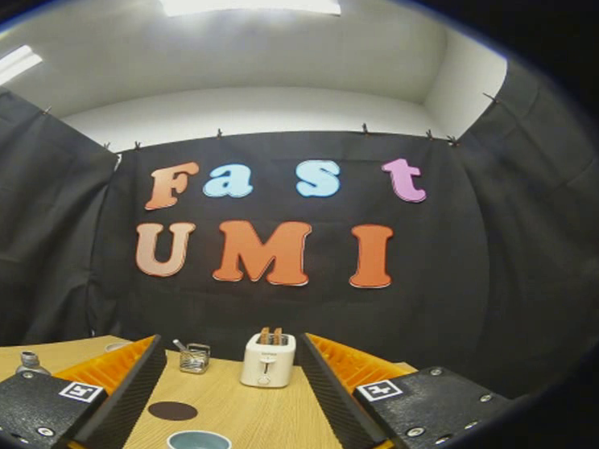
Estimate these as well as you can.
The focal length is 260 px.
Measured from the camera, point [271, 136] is 126.9 centimeters away.
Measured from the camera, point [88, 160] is 112.6 centimeters away.
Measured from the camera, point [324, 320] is 93.7 centimeters away.
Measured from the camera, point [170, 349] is 94.2 centimeters away.
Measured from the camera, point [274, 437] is 32.2 centimeters away.
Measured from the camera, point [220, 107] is 154.5 centimeters away.
